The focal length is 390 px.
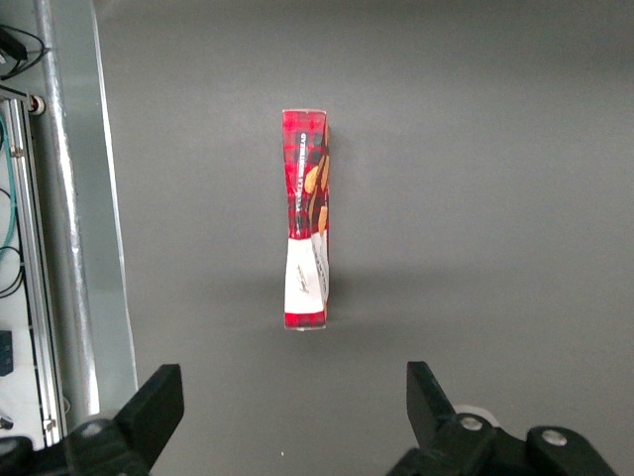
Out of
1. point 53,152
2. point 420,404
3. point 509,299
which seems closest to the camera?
point 420,404

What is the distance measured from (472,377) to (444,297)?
11.3 cm

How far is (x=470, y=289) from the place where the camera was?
480mm

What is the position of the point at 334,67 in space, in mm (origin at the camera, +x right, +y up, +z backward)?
(17, 206, -451)

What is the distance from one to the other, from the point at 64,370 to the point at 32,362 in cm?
10.0

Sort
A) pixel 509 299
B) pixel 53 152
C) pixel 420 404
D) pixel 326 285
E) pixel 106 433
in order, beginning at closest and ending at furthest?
pixel 106 433 < pixel 420 404 < pixel 326 285 < pixel 509 299 < pixel 53 152

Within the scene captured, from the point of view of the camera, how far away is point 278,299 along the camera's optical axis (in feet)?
1.597

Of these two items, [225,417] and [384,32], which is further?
[225,417]

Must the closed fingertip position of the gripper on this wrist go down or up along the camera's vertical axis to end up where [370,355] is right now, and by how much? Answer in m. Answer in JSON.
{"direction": "down", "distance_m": 0.092}

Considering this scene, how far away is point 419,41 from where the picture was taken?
1.461 ft

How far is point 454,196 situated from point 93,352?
4.249 feet

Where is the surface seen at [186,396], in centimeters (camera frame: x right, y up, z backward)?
(-17.6, -20.2, -50.6)

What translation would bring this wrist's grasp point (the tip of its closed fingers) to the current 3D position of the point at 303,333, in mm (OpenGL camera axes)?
(-9, -63, -328)

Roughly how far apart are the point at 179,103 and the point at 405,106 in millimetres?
270

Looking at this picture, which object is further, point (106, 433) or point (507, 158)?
point (507, 158)

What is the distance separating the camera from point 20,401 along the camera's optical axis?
4.005ft

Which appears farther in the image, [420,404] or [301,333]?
[301,333]

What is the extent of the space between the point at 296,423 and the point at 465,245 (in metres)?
0.318

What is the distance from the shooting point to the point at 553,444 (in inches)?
3.61

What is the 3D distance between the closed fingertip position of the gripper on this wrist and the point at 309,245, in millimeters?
215

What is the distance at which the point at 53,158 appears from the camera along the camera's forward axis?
120.3 centimetres

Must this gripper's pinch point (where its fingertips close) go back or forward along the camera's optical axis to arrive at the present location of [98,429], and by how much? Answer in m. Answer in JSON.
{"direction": "back", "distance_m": 0.061}

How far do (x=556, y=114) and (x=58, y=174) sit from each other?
52.82 inches

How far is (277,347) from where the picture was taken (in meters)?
0.495

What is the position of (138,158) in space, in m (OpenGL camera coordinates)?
(-0.222, 0.104, -0.468)

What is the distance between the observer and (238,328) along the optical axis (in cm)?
49.3

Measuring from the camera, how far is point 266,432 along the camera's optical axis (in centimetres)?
51.0
